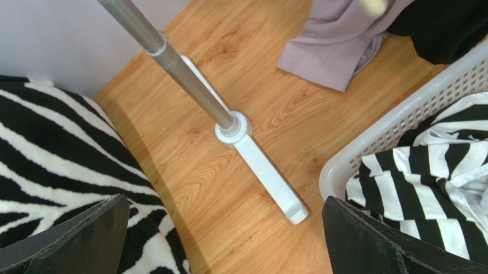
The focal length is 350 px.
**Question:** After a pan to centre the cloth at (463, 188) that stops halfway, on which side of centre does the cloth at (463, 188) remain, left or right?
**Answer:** right

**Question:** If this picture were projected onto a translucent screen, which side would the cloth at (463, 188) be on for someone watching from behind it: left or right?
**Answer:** left

